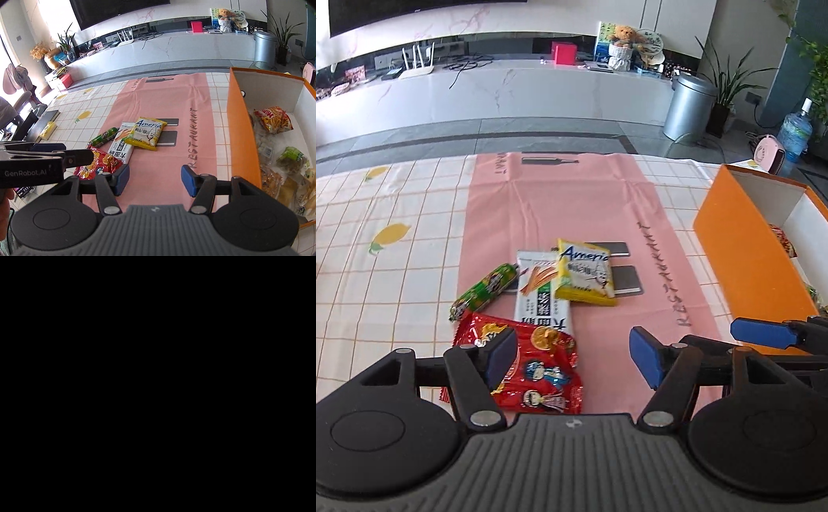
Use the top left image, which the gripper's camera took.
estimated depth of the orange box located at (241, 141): 7.7 inches
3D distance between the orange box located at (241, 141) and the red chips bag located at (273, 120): 5.1 inches
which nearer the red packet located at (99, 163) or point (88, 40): the red packet located at (99, 163)
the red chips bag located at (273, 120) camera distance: 9.2 inches
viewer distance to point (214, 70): 51.2 inches
